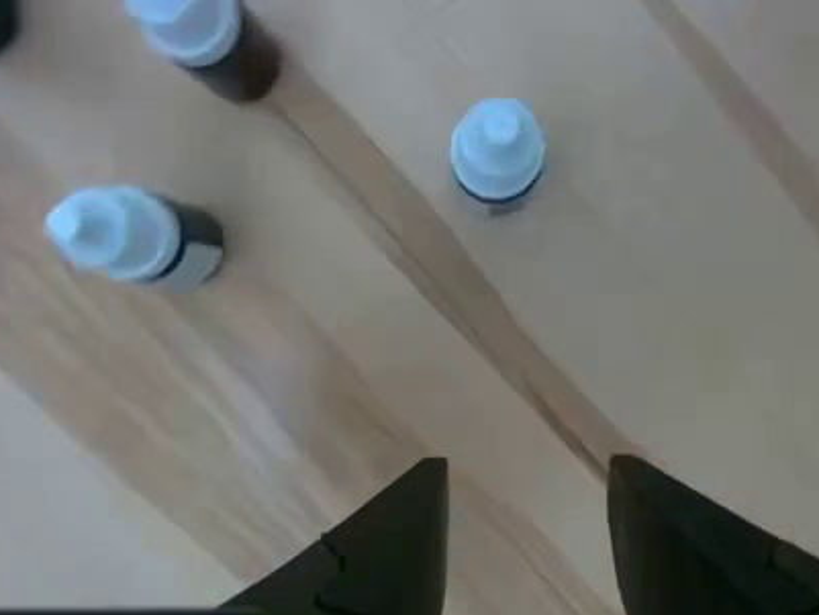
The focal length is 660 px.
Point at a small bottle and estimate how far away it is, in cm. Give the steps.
Location: (129, 235)
Edge pixels: (121, 281), (147, 193)
Size in pixels = √((147 − 121)² + (281 − 193)²) = 92 px
Actual size ≈ 1.8 cm
Distance from the camera = focal length × actual size ÷ size in pixels = 660 × 1.8 ÷ 92 = 12.9 cm
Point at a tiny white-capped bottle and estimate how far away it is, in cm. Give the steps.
Location: (497, 142)
Edge pixels: (464, 191), (533, 115)
Size in pixels = √((533 − 464)² + (191 − 115)²) = 103 px
Actual size ≈ 2.0 cm
Distance from the camera = focal length × actual size ÷ size in pixels = 660 × 2.0 ÷ 103 = 12.8 cm
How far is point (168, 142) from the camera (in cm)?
15.9
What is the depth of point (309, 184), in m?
0.158
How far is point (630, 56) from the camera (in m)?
0.153
